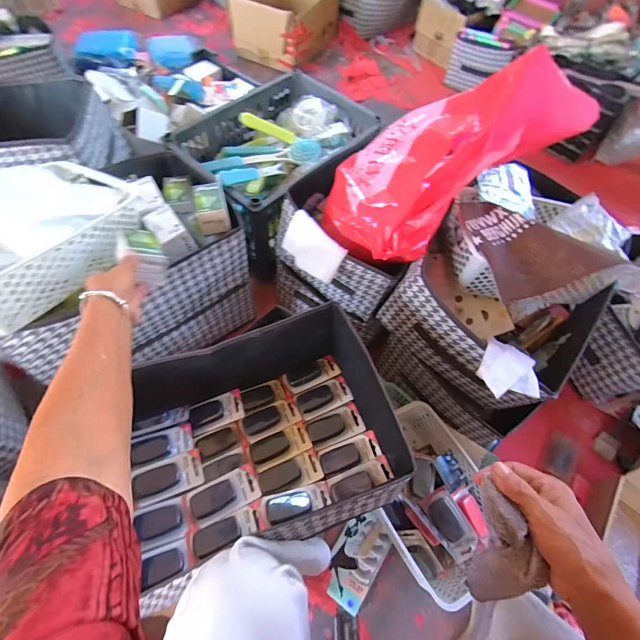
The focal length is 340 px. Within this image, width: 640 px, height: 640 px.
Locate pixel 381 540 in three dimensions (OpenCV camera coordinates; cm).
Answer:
(12.2, 43.6, 67.9)

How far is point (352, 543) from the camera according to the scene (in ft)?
2.20

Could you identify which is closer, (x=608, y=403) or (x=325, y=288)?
(x=325, y=288)

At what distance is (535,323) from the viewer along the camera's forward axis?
0.66m

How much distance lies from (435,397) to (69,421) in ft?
2.03

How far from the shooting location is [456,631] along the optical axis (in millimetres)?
619

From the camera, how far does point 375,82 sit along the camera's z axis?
1415mm

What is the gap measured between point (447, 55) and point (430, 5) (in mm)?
198

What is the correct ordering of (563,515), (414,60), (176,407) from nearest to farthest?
(563,515), (176,407), (414,60)

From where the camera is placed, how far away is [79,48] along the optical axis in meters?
1.35

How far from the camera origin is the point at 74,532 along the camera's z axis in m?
0.19

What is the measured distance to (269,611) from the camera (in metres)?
0.28

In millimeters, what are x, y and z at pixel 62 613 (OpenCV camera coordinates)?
(-117, 134, 157)

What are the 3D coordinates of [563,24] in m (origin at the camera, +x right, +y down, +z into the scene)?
(0.852, -1.033, 1.202)

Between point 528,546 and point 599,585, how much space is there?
49 mm

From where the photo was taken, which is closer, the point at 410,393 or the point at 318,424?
the point at 318,424

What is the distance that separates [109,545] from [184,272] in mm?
457

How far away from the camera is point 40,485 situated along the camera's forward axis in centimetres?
21.2

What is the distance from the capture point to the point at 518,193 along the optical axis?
0.64 m

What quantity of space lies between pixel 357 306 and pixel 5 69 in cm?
139.0

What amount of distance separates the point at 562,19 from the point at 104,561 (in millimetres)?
1833

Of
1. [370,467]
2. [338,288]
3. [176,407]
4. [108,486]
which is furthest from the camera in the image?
[338,288]
